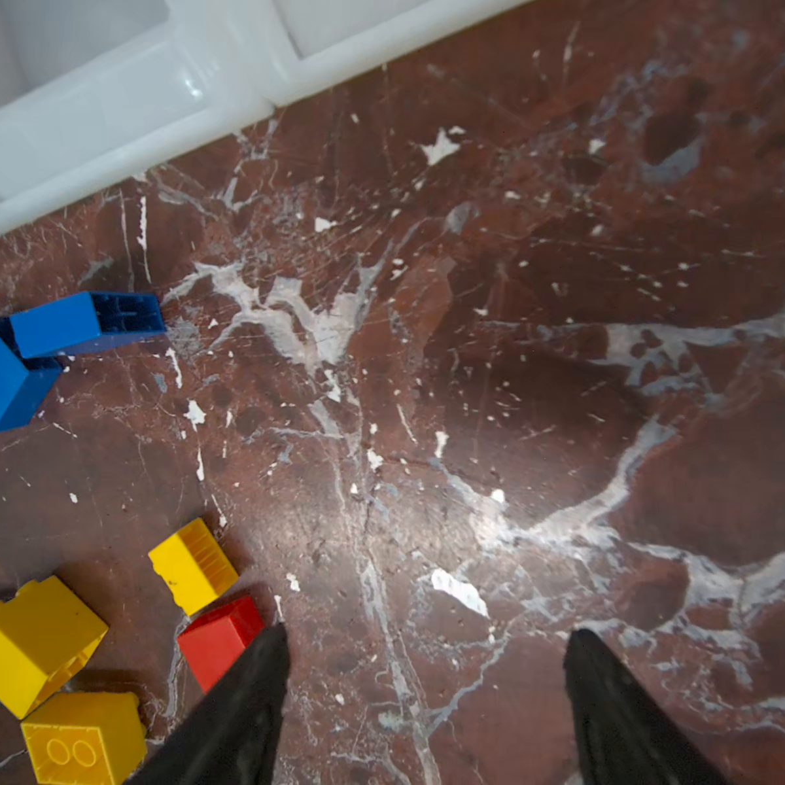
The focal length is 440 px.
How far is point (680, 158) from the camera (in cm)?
14.1
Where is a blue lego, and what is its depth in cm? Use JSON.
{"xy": [89, 322], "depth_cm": 15.9}
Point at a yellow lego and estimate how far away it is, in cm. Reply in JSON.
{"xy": [37, 636], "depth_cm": 20.3}
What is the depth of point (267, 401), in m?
0.185
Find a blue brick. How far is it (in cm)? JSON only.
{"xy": [2, 385], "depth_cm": 19.4}
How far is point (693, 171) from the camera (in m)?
0.141
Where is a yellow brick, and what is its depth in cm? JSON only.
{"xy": [85, 731], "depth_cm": 20.9}
